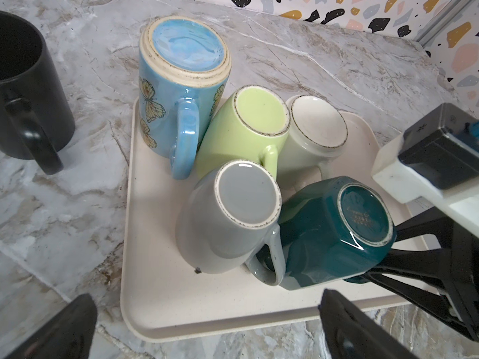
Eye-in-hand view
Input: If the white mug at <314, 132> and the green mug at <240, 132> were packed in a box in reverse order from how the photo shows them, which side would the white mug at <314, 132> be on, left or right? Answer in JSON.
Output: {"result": "left"}
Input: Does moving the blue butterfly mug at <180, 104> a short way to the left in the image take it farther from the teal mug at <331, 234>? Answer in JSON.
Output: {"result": "yes"}
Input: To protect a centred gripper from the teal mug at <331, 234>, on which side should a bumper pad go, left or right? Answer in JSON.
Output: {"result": "right"}
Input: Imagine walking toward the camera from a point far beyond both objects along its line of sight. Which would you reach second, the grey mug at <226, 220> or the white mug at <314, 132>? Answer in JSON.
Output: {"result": "the grey mug"}
